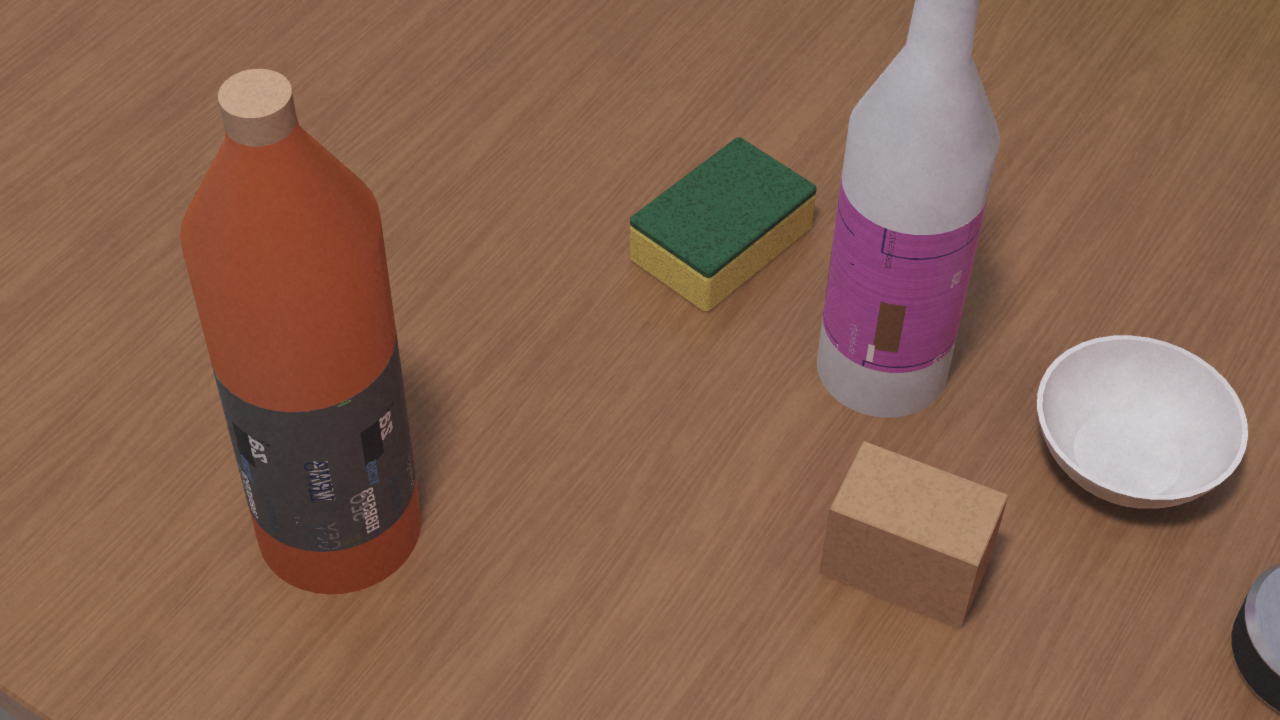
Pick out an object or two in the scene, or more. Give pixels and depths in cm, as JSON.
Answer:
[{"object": "box", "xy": [911, 534], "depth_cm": 92.6}, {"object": "bottle", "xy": [303, 345], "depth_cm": 81.7}]

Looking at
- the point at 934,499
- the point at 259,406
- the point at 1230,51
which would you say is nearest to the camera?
the point at 259,406

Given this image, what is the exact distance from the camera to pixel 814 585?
97.8 centimetres

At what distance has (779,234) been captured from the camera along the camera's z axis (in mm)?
1113

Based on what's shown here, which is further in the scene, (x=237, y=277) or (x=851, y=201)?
(x=851, y=201)

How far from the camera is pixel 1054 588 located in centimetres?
97.9

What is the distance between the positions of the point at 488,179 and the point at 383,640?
1.111 feet

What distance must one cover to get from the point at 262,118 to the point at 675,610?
35.9cm

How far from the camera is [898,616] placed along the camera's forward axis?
96.7cm

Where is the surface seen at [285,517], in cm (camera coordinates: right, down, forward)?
(-17.6, 7.8, 92.1)

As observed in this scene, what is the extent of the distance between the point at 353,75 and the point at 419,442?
0.312 metres

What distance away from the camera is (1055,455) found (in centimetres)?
99.1

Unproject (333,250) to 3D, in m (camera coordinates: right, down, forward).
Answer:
(-0.132, -0.047, 0.794)

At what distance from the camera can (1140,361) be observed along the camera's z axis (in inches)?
41.09

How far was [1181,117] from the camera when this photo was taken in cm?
121.4

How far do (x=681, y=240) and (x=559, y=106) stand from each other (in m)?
0.176

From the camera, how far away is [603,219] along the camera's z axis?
1.148 m

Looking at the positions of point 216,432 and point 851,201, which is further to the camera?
point 216,432
